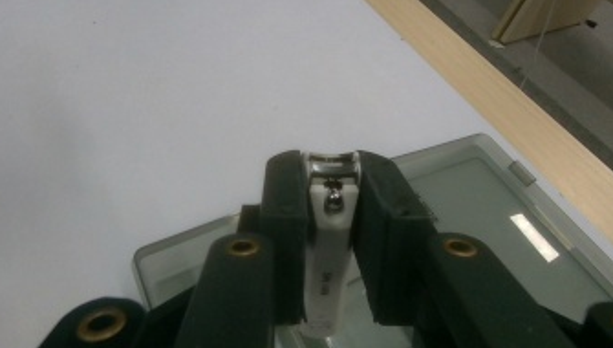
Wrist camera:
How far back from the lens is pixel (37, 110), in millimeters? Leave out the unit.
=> 270
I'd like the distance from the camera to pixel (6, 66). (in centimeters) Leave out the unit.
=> 29
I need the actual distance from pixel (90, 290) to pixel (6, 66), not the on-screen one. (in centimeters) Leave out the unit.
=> 20
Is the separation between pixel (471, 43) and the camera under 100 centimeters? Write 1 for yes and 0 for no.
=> 0
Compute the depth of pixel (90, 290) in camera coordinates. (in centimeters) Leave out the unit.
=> 21
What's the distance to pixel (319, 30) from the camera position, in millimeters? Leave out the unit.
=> 378
